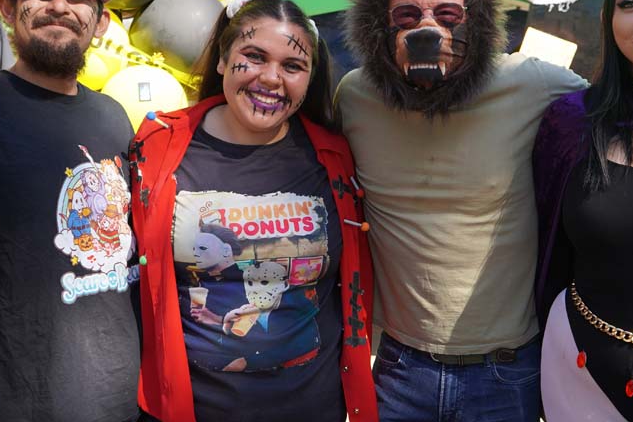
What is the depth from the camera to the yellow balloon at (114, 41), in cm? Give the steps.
Opposite edges: (112, 13), (122, 68)
True size across the line of sight: about 26.0 cm
Apparent size = sqrt((122 - 112)^2 + (68 - 13)^2) = 56 px
Focal length: about 900 px
Distance = focal length * true size / apparent size = 900 * 26.0 / 56 = 417.9 cm
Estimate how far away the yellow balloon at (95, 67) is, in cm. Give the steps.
Opposite edges: (103, 53), (90, 89)
True size across the line of sight: about 17.7 cm
Apparent size = sqrt((103 - 90)^2 + (89 - 53)^2) = 38 px
Distance = focal length * true size / apparent size = 900 * 17.7 / 38 = 419.2 cm
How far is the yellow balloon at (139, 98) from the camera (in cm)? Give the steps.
Opposite edges: (101, 89), (188, 104)
True size across the line of sight: about 39.8 cm
Apparent size = sqrt((188 - 101)^2 + (104 - 89)^2) = 88 px
Distance = focal length * true size / apparent size = 900 * 39.8 / 88 = 407.0 cm
